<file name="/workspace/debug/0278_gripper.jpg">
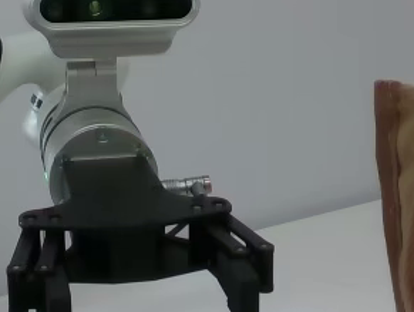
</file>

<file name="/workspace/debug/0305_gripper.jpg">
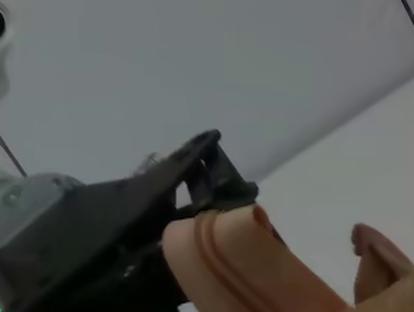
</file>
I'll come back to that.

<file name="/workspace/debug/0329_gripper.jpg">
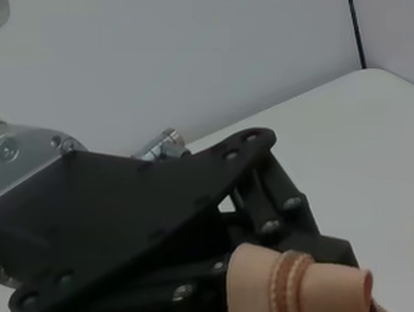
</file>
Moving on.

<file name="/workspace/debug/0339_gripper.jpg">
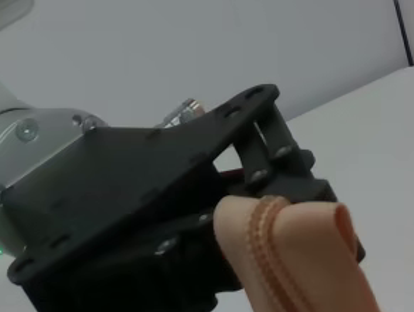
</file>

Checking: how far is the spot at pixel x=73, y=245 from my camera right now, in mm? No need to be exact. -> I'd estimate 233 mm.
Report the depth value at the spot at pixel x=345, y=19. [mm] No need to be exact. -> 885 mm or so.
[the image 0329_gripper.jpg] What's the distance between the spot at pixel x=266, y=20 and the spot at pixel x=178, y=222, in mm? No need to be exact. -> My estimate is 658 mm.
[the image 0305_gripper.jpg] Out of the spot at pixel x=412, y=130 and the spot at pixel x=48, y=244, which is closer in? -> The spot at pixel x=48, y=244, by the look of it.
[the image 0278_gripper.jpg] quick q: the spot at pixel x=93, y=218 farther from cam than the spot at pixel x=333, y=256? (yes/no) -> no
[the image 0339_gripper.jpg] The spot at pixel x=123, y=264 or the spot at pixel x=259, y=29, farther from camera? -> That would be the spot at pixel x=259, y=29.
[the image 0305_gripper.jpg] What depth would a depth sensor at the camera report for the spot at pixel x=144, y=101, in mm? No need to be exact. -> It's roughly 840 mm from the lens.
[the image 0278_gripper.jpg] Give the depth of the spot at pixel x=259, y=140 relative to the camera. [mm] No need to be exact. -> Close to 957 mm.
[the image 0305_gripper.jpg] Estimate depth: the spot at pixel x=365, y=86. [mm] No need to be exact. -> Somewhere near 903 mm.
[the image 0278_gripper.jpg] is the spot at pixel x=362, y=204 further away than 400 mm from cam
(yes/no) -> yes
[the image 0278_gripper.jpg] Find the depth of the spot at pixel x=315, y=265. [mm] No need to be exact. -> The depth is 825 mm.
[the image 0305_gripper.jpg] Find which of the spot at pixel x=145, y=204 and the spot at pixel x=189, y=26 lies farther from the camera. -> Looks like the spot at pixel x=189, y=26.
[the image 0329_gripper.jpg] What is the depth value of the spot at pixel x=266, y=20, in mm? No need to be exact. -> It's 861 mm away.
